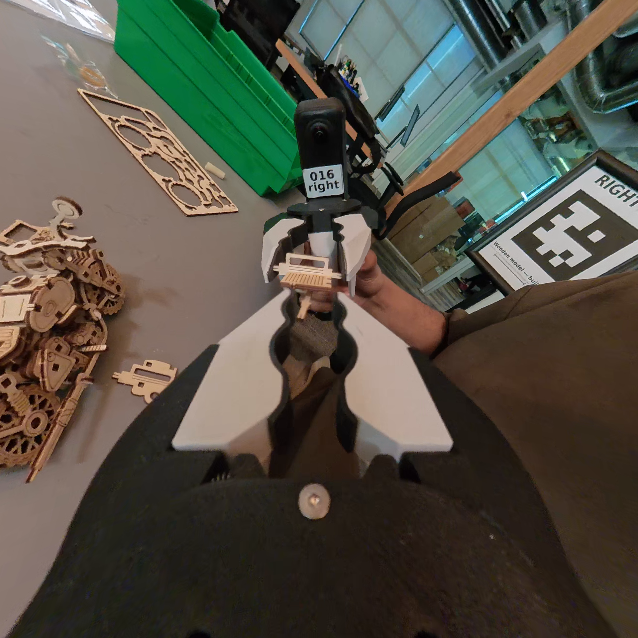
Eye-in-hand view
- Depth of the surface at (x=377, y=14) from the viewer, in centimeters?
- about 492.1 cm
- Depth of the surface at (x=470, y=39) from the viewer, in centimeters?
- about 448.6 cm
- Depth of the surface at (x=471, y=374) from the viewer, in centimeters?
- about 25.6 cm
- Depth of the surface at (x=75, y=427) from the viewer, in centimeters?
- about 14.1 cm
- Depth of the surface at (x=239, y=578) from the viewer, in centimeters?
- about 4.1 cm
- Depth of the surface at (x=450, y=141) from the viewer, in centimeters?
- about 499.2 cm
